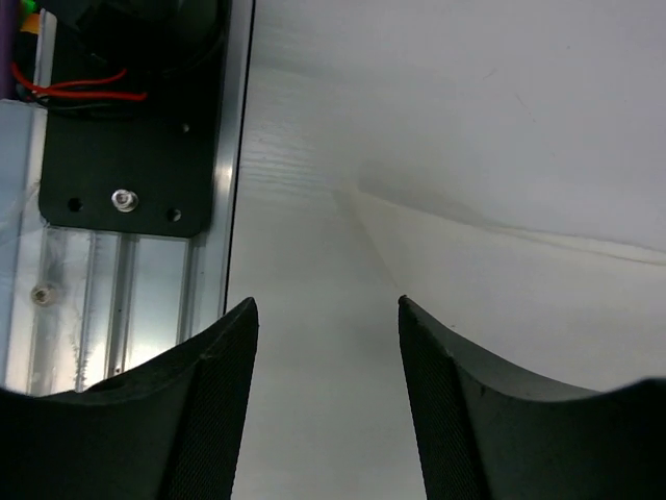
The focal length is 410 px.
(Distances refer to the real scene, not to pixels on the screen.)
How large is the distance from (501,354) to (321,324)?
0.346 ft

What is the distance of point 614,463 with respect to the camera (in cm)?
4.2

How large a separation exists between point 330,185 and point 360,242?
1.31 inches

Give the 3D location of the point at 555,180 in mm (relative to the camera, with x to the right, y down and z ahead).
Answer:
(132, -41, 237)

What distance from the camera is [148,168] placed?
18.8cm

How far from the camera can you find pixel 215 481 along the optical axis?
95 millimetres

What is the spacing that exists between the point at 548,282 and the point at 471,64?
0.436 feet

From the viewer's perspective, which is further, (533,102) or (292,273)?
(533,102)

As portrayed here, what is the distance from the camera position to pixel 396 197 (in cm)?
21.8

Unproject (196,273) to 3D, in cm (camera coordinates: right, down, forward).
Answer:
(-6.5, 1.1, 19.7)

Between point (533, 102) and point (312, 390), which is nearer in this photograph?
point (312, 390)

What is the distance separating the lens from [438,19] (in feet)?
0.736

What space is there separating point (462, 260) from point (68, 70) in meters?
0.214

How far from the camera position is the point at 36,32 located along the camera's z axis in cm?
18.5

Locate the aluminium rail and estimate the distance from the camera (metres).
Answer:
[104, 292], 0.188 metres

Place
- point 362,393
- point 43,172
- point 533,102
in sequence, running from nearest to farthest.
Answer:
point 43,172 → point 362,393 → point 533,102

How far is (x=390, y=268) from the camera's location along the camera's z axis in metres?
0.217

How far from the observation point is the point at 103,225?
0.602 ft
